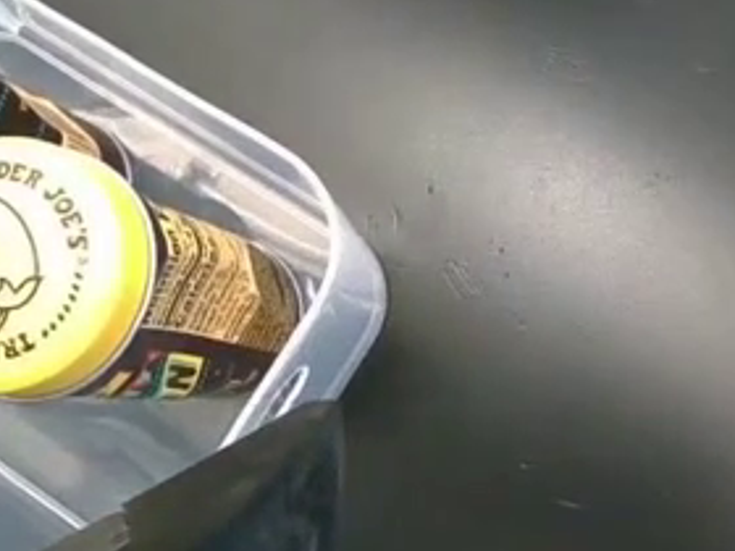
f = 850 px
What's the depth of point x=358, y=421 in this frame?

26.5 cm

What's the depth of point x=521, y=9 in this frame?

26.9 cm

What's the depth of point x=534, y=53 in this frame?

26.6 cm

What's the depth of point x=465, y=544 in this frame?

25.1 cm

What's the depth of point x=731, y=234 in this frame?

24.3 cm

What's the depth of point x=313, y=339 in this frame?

19.7 cm

